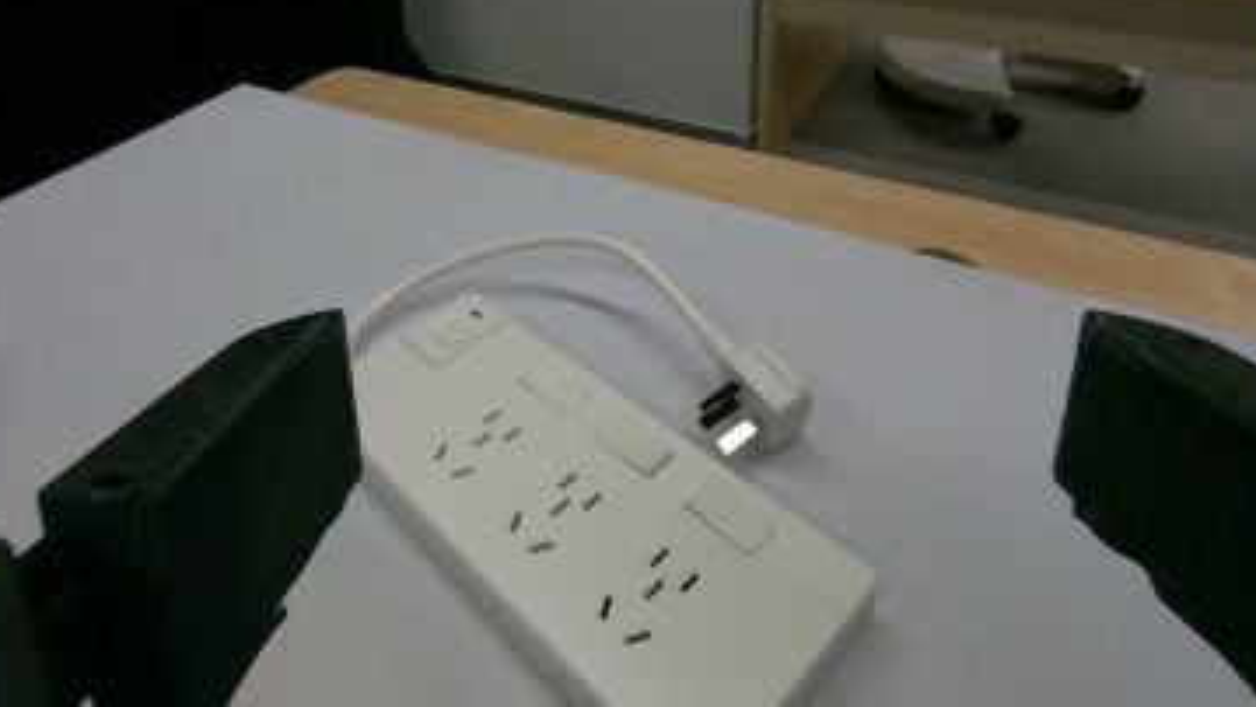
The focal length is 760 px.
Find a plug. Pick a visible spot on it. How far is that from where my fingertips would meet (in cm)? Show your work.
Where the fingertips would meet: pixel (695, 330), depth ≈ 11.2 cm
Plug: pixel (757, 404), depth ≈ 28.8 cm
Ahead = object depth - fingertip depth = 28.8 - 11.2 = 17.6 cm
Right of the fingertips ≈ 3.7 cm
Down from the fingertips ≈ 3.8 cm
Straight-line distance = sqrt(ahead^2 + right^2 + down^2) = sqrt(17.6^2 + 3.7^2 + 3.8^2) = 18.4 cm
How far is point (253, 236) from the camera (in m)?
0.444
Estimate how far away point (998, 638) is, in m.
0.238
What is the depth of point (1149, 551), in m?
0.080
